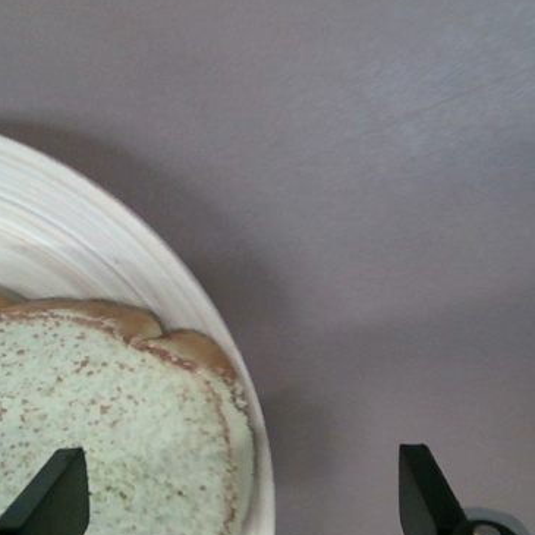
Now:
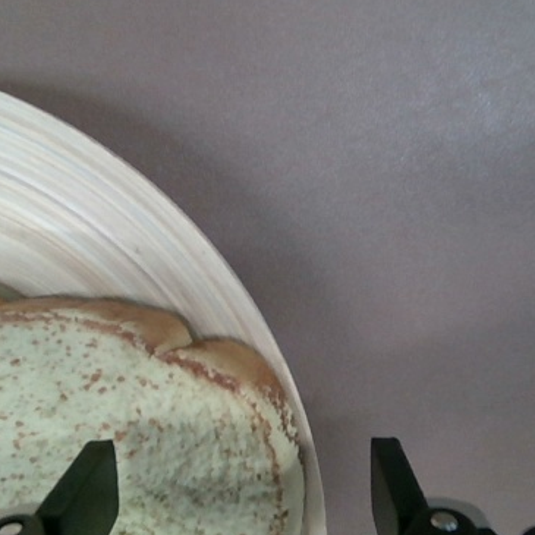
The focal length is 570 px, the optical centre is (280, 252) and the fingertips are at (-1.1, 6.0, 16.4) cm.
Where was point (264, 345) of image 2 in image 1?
[219, 335]
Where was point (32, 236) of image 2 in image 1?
[32, 250]
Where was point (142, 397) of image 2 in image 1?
[121, 378]
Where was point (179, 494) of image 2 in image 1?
[152, 454]
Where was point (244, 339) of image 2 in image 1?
[202, 330]
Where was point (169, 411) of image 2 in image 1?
[142, 388]
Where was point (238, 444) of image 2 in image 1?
[196, 413]
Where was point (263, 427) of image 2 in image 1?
[215, 399]
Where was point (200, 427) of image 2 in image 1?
[166, 400]
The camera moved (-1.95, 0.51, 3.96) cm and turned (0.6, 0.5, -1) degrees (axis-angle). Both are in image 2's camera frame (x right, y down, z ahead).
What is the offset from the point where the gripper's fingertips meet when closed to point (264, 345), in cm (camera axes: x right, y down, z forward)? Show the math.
In image 1: (219, 335)
Lens distortion: small
With the camera's turn undone = (219, 335) rotated by (-0.6, -0.5, 1) degrees = (212, 340)
Parallax in x = 212 - 264 = -52 px
Pixels from centre = 212 - 280 = -68 px
Depth = (focal length * move right - pixels from centre * move ahead) / parallax = (570 * (-1.95) - (-68) * 3.96) / (-52) = (-1111.5 - (-269.28)) / (-52) = -842.22 / (-52) = 16.2 cm
Right of the camera = (x - centre x) * depth / focal length = (264 - 280) * 16.2 / 570 = -0.5 cm
Down from the camera = (y - centre y) * depth / focal length = (345 - 252) * 16.2 / 570 = 2.6 cm
Offset = (right, down, depth) - fingertips = (-0.5, 2.6, 16.2) - (-1.1, 6.0, 16.4) = (0.6, -3.4, -0.2) cm
Between the fingers? no
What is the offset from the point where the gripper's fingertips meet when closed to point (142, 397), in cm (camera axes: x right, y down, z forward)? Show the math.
In image 1: (121, 378)
Lens distortion: small
With the camera's turn undone = (121, 378) rotated by (-0.6, -0.5, 1) degrees = (113, 382)
Parallax in x = 113 - 142 = -29 px
Pixels from centre = 113 - 280 = -167 px
Depth = (focal length * move right - pixels from centre * move ahead) / parallax = (570 * (-1.95) - (-167) * 3.96) / (-29) = (-1111.5 - (-661.32)) / (-29) = -450.18 / (-29) = 15.5 cm
Right of the camera = (x - centre x) * depth / focal length = (142 - 280) * 15.5 / 570 = -3.8 cm
Down from the camera = (y - centre y) * depth / focal length = (397 - 252) * 15.5 / 570 = 3.9 cm
Offset = (right, down, depth) - fingertips = (-3.8, 3.9, 15.5) - (-1.1, 6.0, 16.4) = (-2.7, -2.1, -0.9) cm
Between the fingers? no
